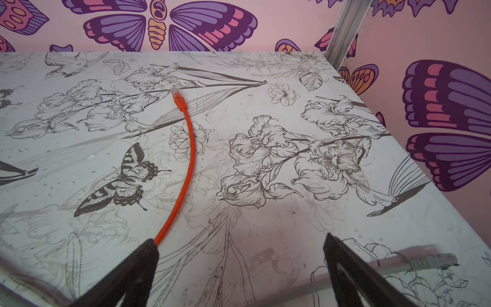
**Question:** Tell me which way, left or right, the TCP should go for the grey plug seen at [435, 262].
**Answer:** right

**Question:** up or down in the cam view to aim at the grey plug seen at [435, 262]
**Answer:** down

**Question:** Could you estimate how far the grey plug seen at [435, 262] is from the camera? (Unit: millimetres) Number only.
**Answer:** 156

